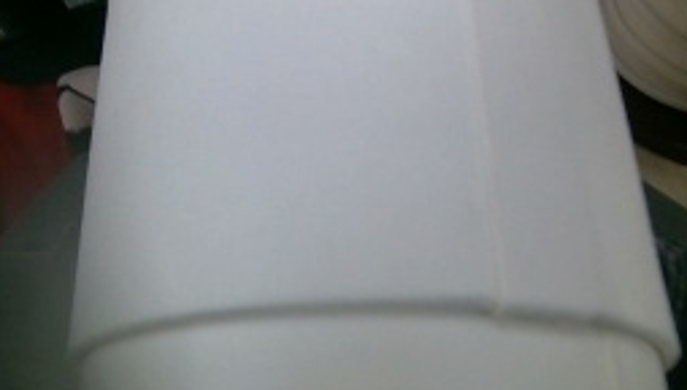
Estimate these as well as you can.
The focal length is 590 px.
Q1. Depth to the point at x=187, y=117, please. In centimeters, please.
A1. 6.3 cm

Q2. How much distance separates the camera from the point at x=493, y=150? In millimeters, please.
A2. 63 mm

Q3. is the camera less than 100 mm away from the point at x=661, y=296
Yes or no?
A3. yes

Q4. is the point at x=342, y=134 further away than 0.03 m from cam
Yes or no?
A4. yes

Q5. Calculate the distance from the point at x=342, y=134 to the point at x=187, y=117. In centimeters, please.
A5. 1.7 cm

